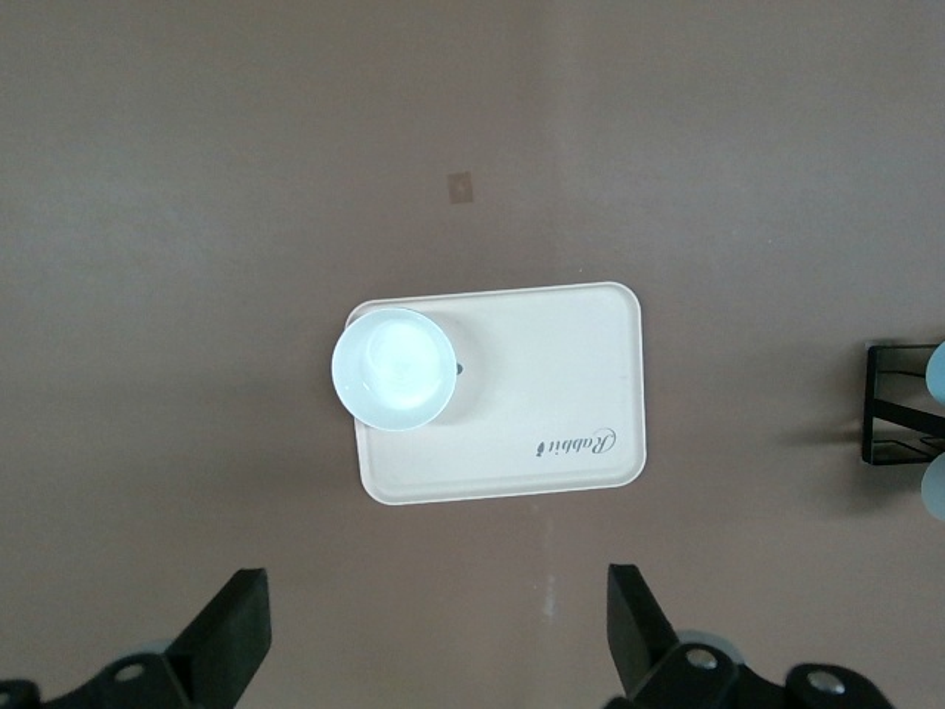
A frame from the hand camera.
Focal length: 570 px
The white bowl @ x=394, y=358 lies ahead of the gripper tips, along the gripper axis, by 42.7 centimetres.
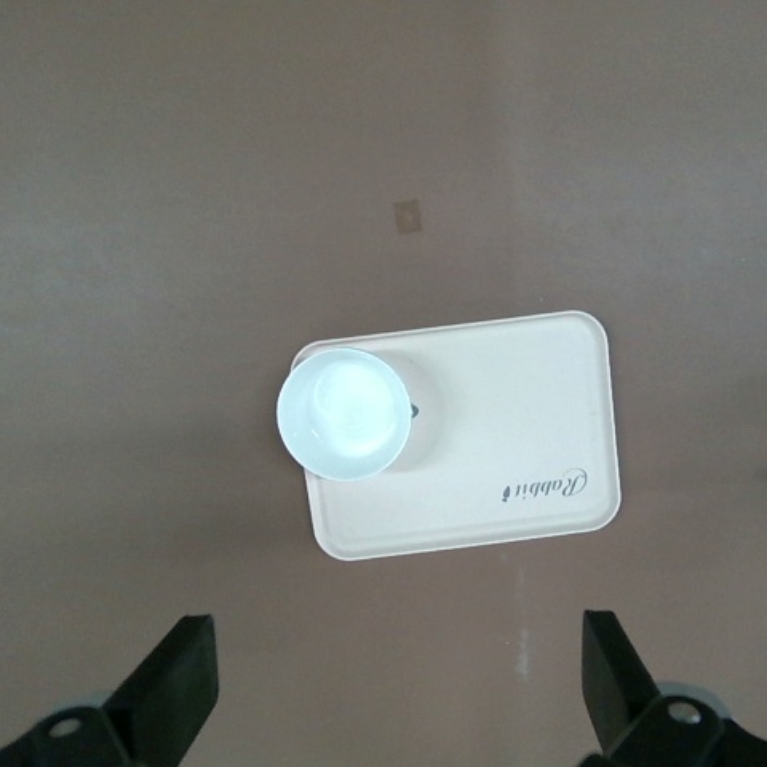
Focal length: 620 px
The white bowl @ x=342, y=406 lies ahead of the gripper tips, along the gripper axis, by 42.9 centimetres.
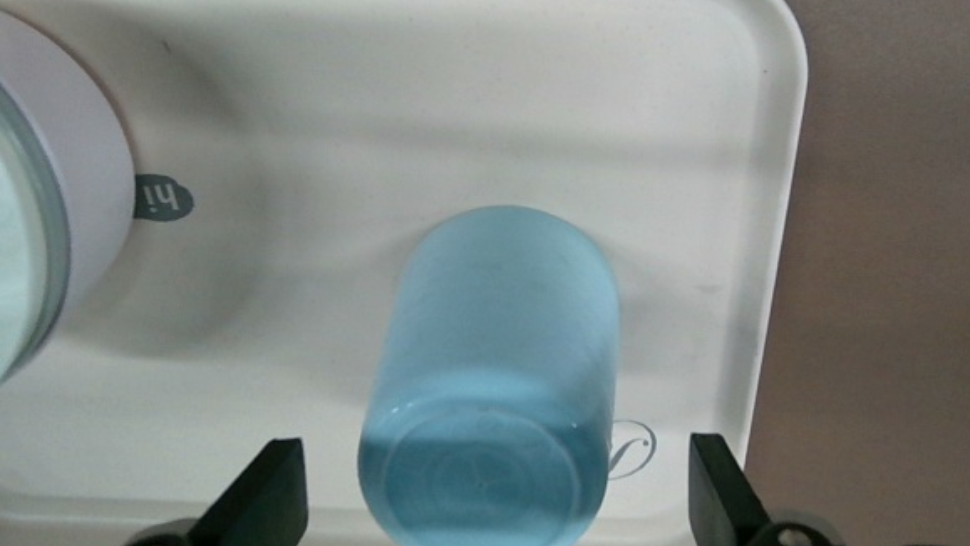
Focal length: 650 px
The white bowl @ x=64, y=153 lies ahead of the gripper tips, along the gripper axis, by 0.5 centimetres.
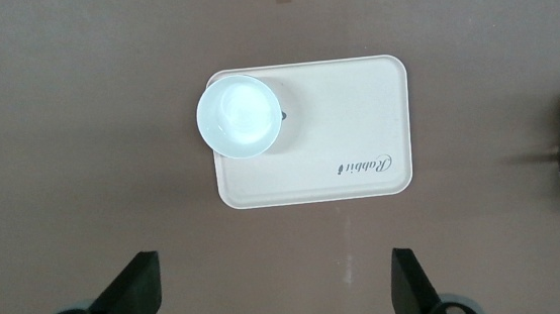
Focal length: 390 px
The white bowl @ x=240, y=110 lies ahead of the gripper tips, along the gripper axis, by 43.0 centimetres.
